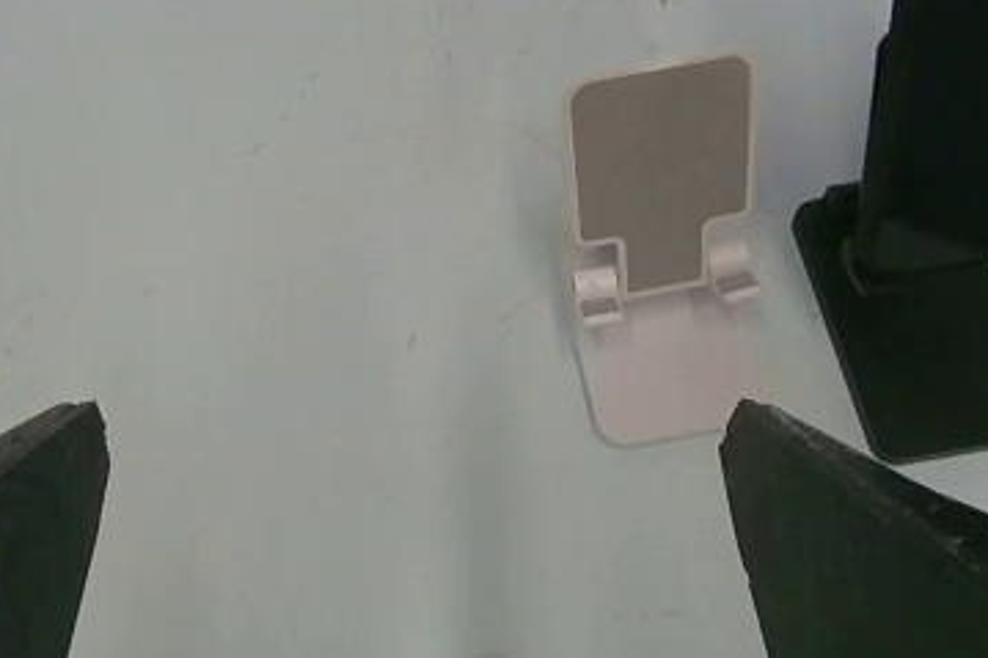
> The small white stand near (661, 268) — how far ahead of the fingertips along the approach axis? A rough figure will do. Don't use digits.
one hundred seventy-eight millimetres
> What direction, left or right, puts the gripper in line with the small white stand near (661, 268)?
right
